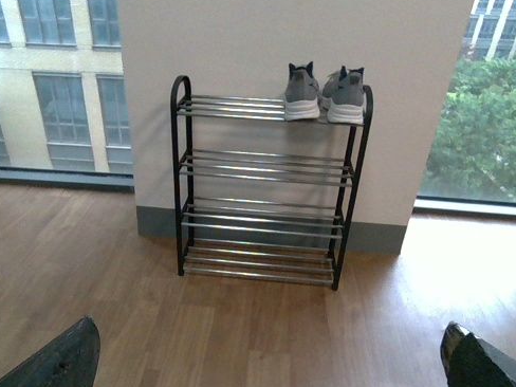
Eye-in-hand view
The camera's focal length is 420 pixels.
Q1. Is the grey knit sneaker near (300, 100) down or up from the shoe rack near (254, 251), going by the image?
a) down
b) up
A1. b

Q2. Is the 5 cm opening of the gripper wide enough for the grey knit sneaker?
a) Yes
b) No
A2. b

